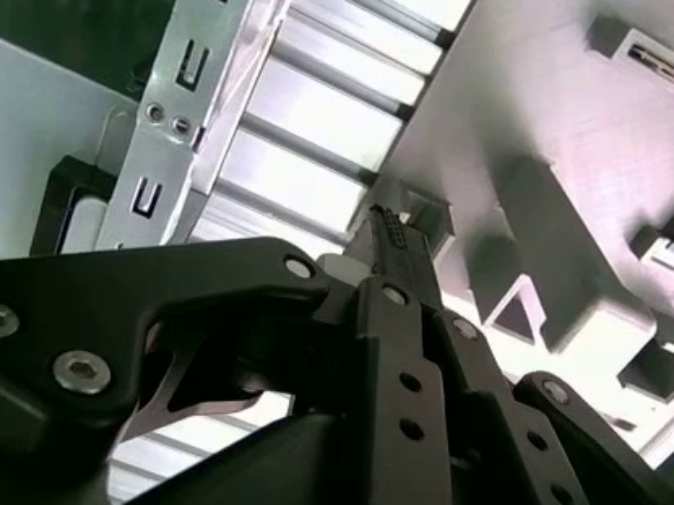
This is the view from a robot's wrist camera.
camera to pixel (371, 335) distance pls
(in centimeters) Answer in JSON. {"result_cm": 10.5}
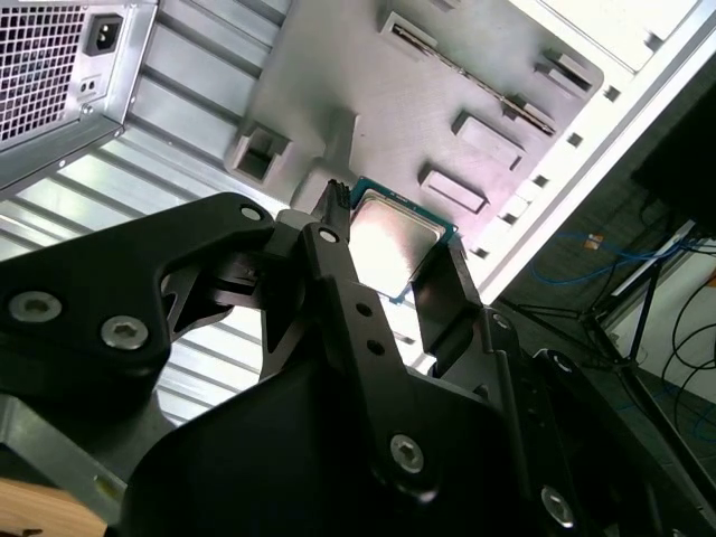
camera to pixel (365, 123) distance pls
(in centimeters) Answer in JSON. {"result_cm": 33.7}
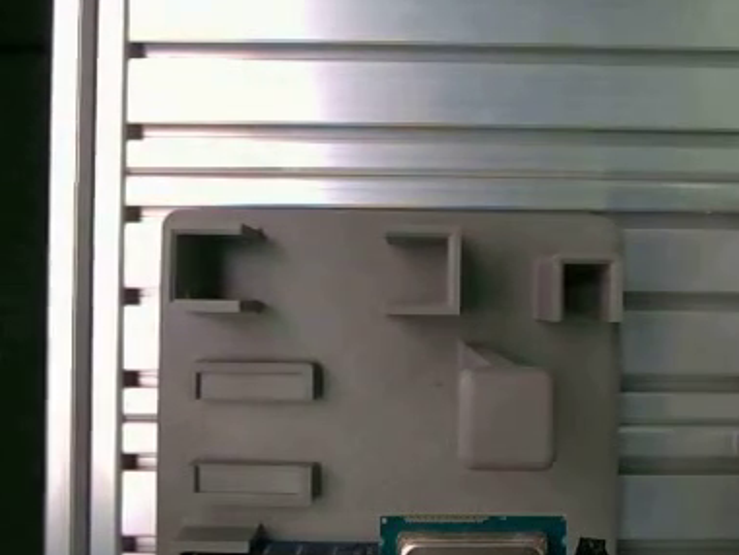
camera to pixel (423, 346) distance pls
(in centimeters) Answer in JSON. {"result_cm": 36.4}
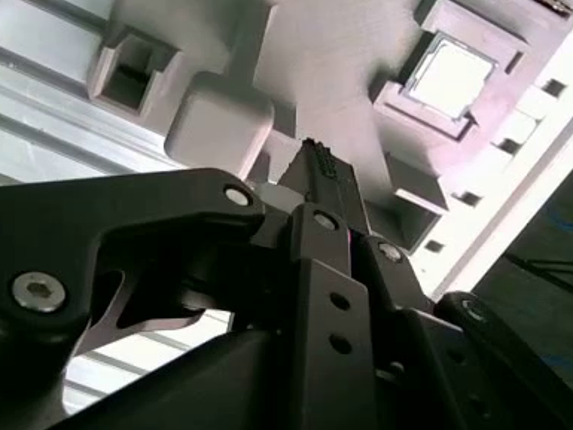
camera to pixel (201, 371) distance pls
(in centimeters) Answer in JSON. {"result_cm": 7.9}
